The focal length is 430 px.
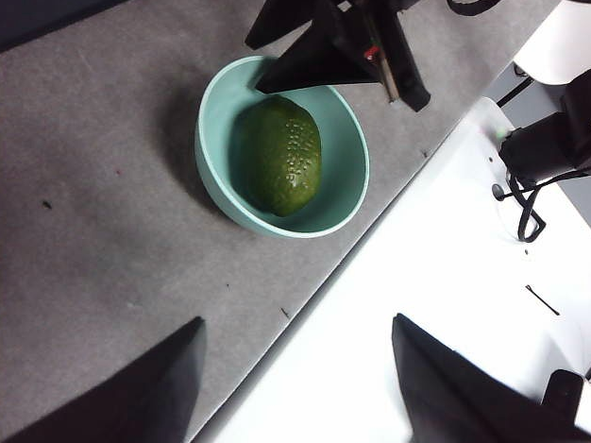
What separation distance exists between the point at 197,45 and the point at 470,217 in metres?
0.294

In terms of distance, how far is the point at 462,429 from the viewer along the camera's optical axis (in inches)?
3.11

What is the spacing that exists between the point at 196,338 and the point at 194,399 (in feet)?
0.054

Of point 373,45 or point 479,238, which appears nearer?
point 373,45

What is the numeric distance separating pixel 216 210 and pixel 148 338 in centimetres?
9.1

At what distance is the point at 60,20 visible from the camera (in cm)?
26.8

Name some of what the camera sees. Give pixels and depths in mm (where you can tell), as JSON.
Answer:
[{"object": "dark-green avocado", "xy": [279, 156], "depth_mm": 264}, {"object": "teal bowl", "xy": [211, 139]}]

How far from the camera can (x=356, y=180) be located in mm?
291

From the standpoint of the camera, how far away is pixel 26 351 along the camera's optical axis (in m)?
0.216

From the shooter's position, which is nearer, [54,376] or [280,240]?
[54,376]

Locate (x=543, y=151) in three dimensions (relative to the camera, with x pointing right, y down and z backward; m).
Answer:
(0.246, -0.069, -0.425)

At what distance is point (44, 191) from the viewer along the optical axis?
0.782ft

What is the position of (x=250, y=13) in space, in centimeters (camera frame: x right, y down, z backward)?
(-3.6, -16.7, -34.8)

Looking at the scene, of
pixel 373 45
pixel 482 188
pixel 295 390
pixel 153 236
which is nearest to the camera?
pixel 373 45

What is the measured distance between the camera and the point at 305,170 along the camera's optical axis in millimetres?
270

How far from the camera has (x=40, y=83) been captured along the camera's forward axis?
0.826ft

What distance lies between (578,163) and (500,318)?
160 mm

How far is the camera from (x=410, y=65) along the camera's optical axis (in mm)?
227
